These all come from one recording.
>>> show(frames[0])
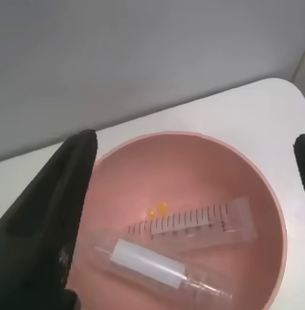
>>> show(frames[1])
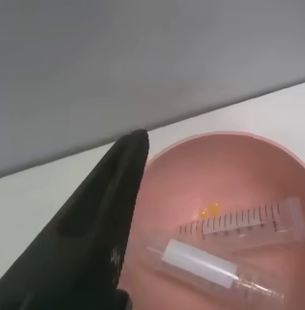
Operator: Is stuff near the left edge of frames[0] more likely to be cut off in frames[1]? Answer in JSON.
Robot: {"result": "no"}
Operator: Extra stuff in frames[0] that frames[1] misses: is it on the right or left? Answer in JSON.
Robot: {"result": "right"}
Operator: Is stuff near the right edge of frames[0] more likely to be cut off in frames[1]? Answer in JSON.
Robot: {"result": "yes"}
